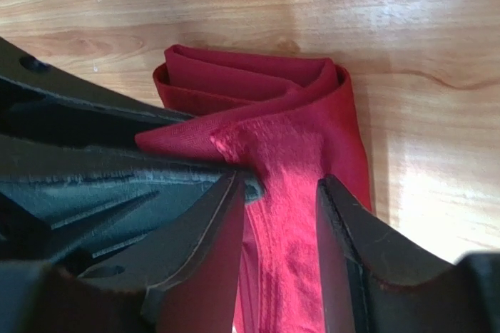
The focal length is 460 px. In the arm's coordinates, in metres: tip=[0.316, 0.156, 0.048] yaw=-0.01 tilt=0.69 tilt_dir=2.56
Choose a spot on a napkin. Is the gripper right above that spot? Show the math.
Napkin: at (301, 104)
Going straight down, the gripper lands at: (285, 176)
Error right in the image: about 0.001 m
Error up in the image: about 0.023 m
Image right, in the arm's axes = (cos(yaw), sin(yaw)) = (cos(-0.01), sin(-0.01)) = (1.000, -0.010)
Image up, in the arm's axes = (-sin(yaw), cos(yaw)) = (0.010, 1.000)
Move = error right * image right + error up * image up = 0.001 * (1.000, -0.010) + 0.023 * (0.010, 1.000) = (0.001, 0.023) m
New position = tip + move = (0.316, 0.156) + (0.001, 0.023) = (0.317, 0.179) m
Length of the move = sqrt(0.001^2 + 0.023^2) = 0.023 m
Lined up (within 0.02 m)? 0.023 >= 0.02, so no
